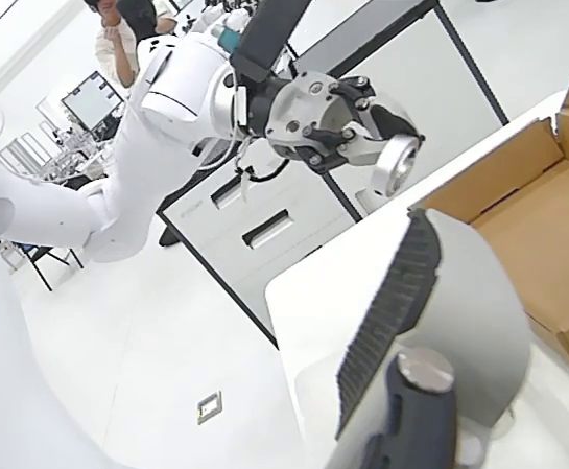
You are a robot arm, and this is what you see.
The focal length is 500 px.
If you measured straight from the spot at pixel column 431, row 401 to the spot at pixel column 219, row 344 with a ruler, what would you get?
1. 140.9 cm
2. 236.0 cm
2
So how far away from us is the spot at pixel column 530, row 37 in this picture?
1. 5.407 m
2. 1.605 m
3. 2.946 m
3
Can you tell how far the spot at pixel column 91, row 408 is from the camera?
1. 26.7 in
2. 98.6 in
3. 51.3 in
2
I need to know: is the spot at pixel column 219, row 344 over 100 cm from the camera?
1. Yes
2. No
1
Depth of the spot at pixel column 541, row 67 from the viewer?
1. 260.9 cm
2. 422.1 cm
1
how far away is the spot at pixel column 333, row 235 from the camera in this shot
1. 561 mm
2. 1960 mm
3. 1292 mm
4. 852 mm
3
